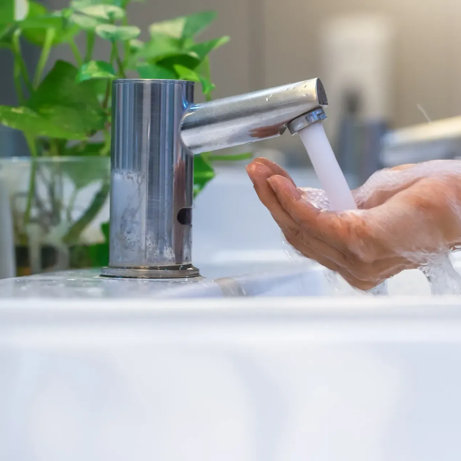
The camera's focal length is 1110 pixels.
Operator: The blurred wall-mounted dispenser @ <357, 88> width?
Robot: Just about 9 centimeters.
Operator: how wide would u say the glass vase is
Robot: Probably around 9 centimeters.
Operator: How long is the blurred wall-mounted dispenser @ <357, 88> please?
Robot: Roughly 24 centimeters at its longest.
Operator: Order the glass vase and the blurred wall-mounted dispenser @ <357, 88> by distance to the camera: which is closest?
Robot: The glass vase is in front.
